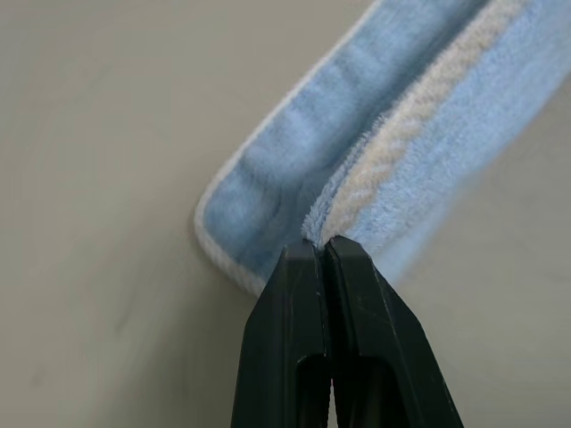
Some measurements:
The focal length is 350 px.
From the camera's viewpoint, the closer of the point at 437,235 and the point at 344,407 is the point at 344,407.
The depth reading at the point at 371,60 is 0.20 m.
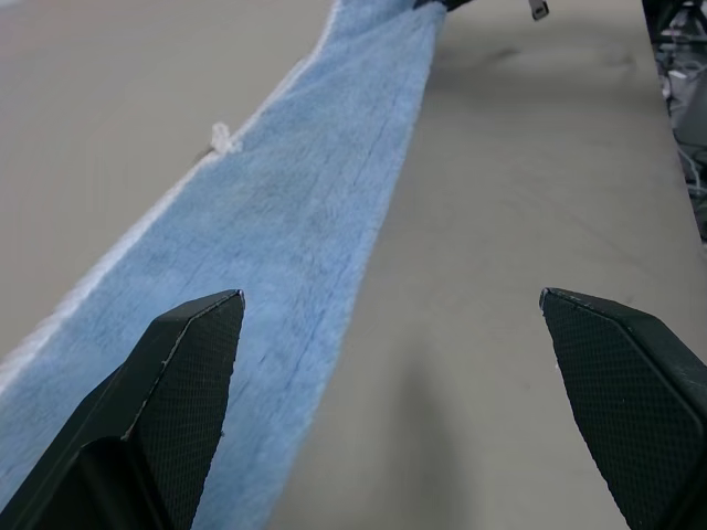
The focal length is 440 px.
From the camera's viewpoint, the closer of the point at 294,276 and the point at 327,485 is the point at 327,485.
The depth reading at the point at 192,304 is 0.09 m.
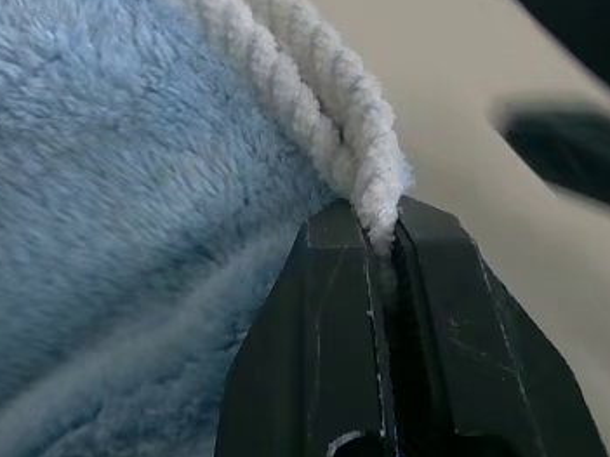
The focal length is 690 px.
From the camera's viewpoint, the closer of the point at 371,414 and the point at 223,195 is the point at 371,414.
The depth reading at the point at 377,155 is 0.09 m.
